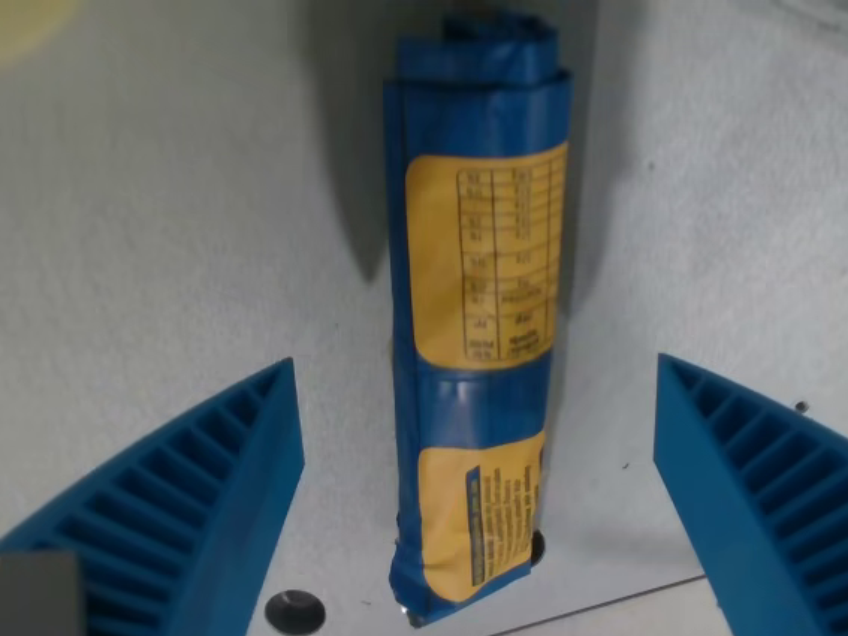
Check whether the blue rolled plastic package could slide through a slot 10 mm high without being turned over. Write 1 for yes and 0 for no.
0
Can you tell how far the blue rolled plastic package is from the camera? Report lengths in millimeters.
181 mm
